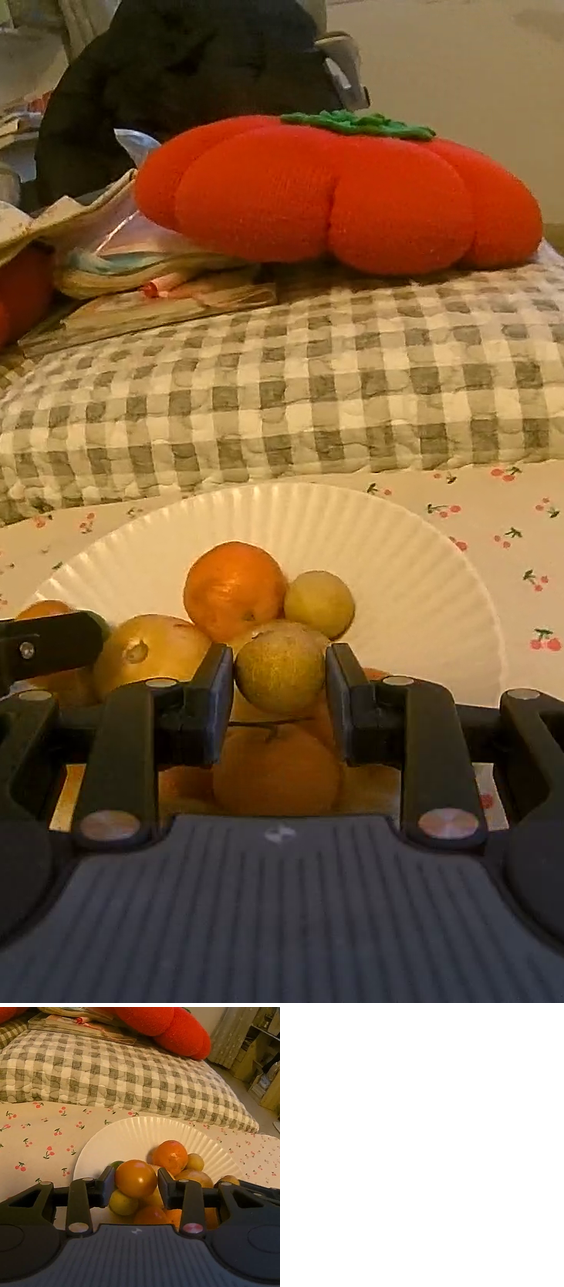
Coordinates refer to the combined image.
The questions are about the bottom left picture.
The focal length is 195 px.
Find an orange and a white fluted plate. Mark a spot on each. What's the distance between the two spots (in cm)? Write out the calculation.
Orange: at (170, 1156), depth ~ 20.9 cm
White fluted plate: at (134, 1131), depth ~ 24.2 cm
Difference in the image plane ~ 4.8 cm
Depth difference = 24.2 - 20.9 = 3.3 cm
Distance = sqrt(difference in the image plane**2 + depth difference**2) = sqrt(4.8**2 + 3.3**2) = 5.8 cm
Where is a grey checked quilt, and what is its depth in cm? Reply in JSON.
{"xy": [103, 1078], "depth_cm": 29.5}
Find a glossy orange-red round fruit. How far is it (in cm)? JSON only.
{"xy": [134, 1174], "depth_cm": 15.4}
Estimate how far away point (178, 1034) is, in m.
0.375
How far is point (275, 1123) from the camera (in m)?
1.453
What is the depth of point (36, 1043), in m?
0.284
